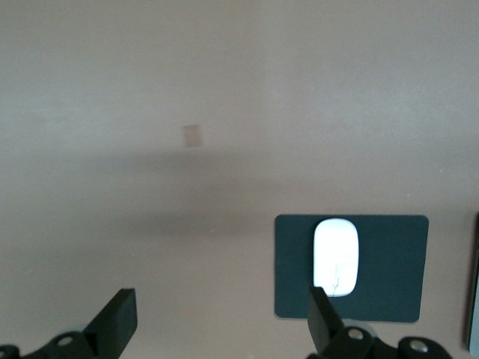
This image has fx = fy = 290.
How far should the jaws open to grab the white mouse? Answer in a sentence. In reality, the white mouse is 6.0 centimetres wide.
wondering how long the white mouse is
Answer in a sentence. The maximum extent of the white mouse is roughly 11.4 centimetres.
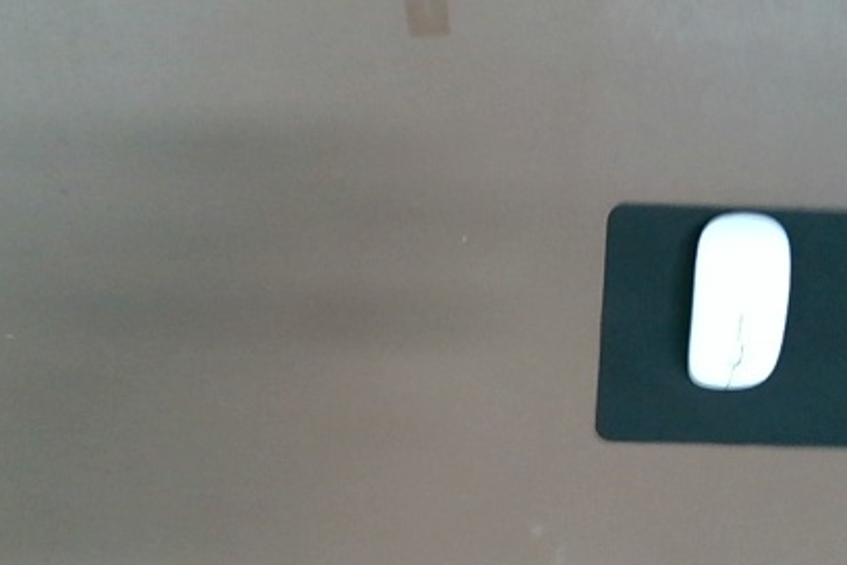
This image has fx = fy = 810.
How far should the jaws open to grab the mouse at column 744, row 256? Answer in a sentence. In reality, the mouse at column 744, row 256 is 6.1 centimetres wide.
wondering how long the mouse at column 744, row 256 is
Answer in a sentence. The maximum extent of the mouse at column 744, row 256 is roughly 11.6 centimetres.
